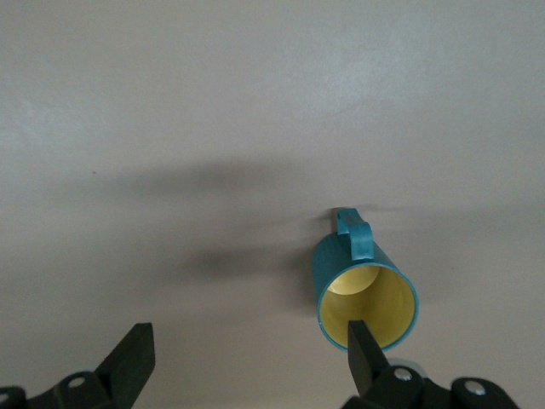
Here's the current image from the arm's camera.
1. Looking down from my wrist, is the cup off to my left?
No.
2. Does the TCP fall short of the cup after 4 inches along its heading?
Yes.
